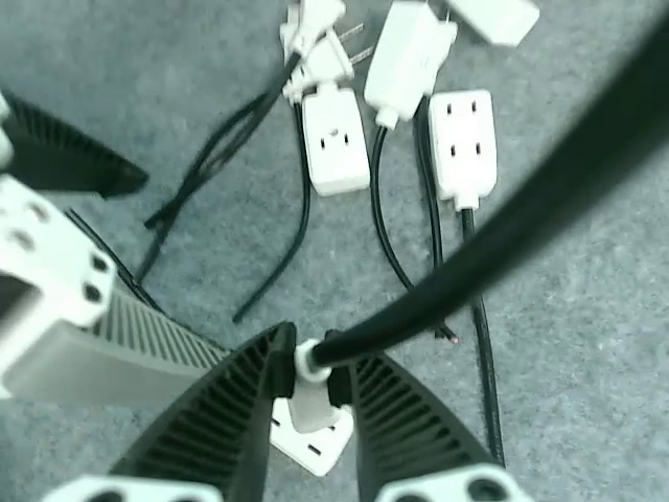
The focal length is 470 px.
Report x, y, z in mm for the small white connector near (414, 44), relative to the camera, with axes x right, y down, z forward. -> (33, -101, 230)
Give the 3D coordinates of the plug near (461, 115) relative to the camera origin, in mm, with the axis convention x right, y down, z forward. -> (57, -67, 233)
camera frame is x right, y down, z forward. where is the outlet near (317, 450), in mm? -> (-13, 87, 206)
